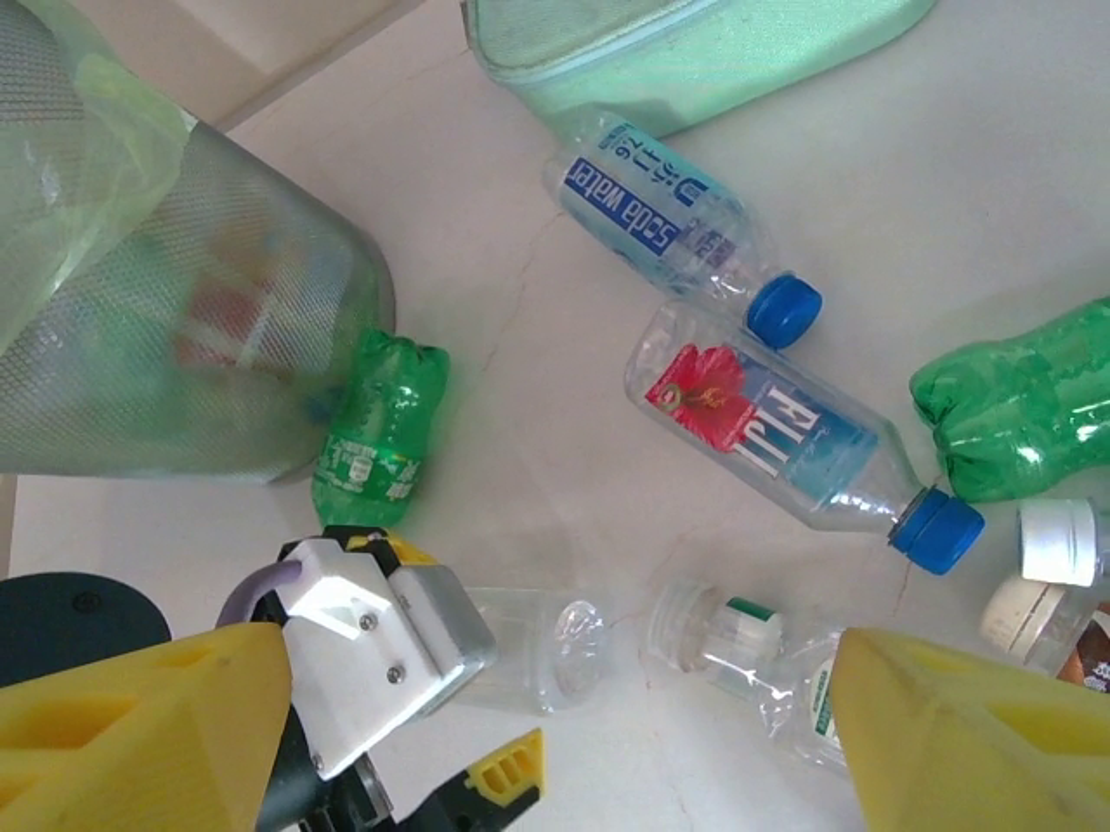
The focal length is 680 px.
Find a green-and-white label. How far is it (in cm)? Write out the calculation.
Pixel: (352, 467)
Edge pixels: (321, 457), (413, 483)
Size in pixels = sqrt((413 - 321)**2 + (483 - 457)**2) = 96 px
Physical size ~ 5.5 cm
Depth = focal length * physical size / size in pixels = 680 * 5.5 / 96 = 39.0 cm
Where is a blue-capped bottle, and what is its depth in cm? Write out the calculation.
Pixel: (656, 208)
Edge pixels: (649, 279), (721, 186)
Size in pixels = sqrt((721 - 649)**2 + (279 - 186)**2) = 118 px
Physical size ~ 5.4 cm
Depth = focal length * physical size / size in pixels = 680 * 5.4 / 118 = 31.1 cm
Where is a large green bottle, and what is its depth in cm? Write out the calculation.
Pixel: (1015, 408)
Edge pixels: (1008, 340), (1057, 481)
Size in pixels = sqrt((1057 - 1008)**2 + (481 - 340)**2) = 149 px
Physical size ~ 5.4 cm
Depth = focal length * physical size / size in pixels = 680 * 5.4 / 149 = 24.6 cm
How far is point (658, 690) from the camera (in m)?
0.340
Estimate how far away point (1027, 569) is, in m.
0.244
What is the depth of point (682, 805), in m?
0.324
